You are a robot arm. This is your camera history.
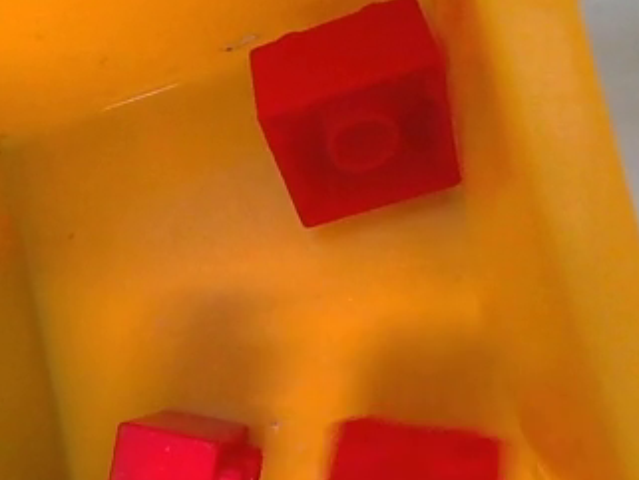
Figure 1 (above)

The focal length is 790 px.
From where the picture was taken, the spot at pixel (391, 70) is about 5.5 inches away.
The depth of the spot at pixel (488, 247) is 5.8 inches.
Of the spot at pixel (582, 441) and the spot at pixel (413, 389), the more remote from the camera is the spot at pixel (413, 389).
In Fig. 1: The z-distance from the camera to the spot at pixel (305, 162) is 6.0 inches.
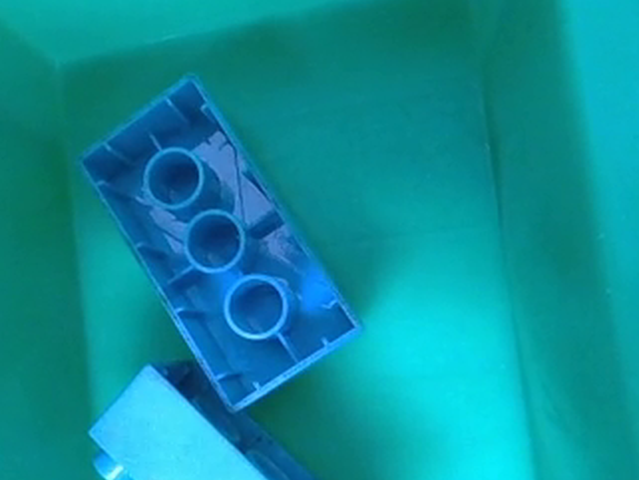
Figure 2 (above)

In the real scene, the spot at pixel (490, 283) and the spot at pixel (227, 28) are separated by 3.3 inches, point to point.
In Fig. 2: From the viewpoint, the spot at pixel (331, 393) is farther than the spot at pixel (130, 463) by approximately 1.1 inches.
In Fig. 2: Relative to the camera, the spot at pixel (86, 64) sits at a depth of 7.5 inches.
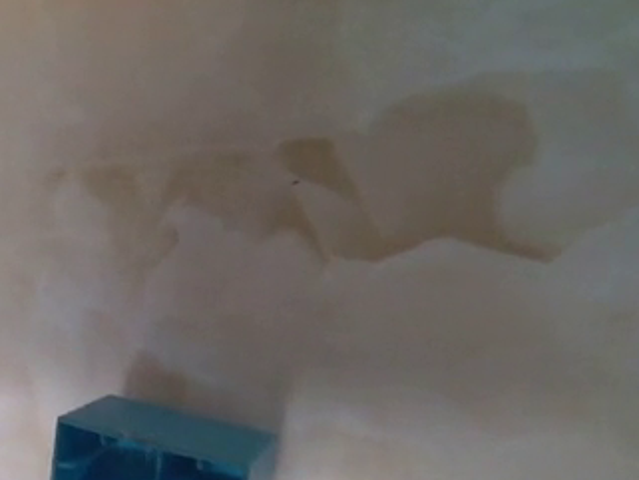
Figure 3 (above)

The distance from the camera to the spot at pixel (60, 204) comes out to 5.6 inches.
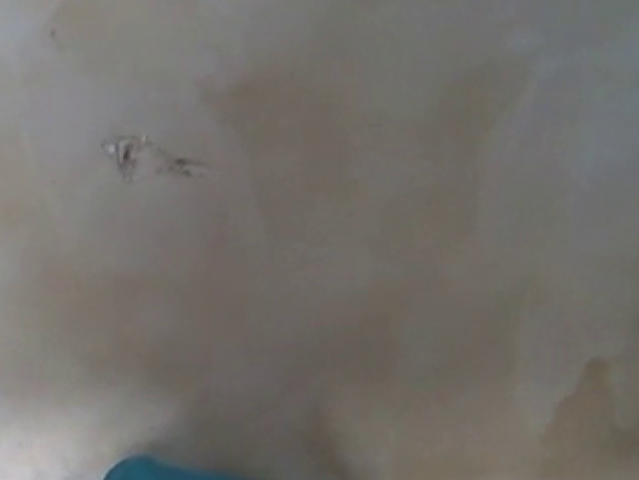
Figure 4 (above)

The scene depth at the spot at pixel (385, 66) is 4.6 inches.
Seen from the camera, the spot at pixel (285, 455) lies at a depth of 4.9 inches.
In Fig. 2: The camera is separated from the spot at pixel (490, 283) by 6.9 inches.
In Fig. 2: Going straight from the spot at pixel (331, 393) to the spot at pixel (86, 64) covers 3.9 inches.
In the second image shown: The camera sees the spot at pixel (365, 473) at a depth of 6.8 inches.
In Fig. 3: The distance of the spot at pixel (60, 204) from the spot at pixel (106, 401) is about 1.5 inches.
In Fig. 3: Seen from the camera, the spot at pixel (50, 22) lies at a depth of 5.6 inches.
